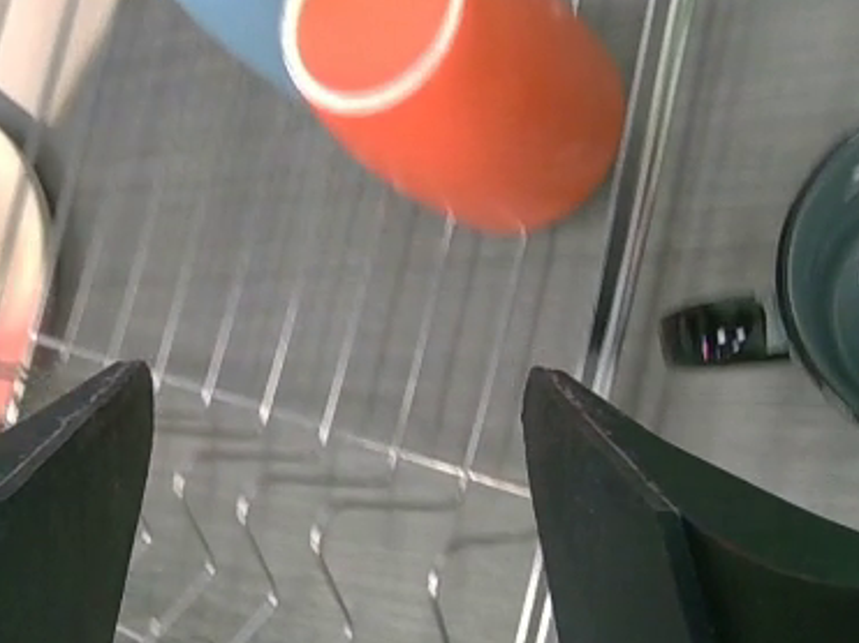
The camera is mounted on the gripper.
**The orange round mug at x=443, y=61 doesn't move, so does the pink plate at x=1, y=181 have to travel farther from the camera or closer to the camera to get to it?**
closer

**which direction does the orange round mug need to be dragged to reach the pink plate at x=1, y=181, right or left?**
left

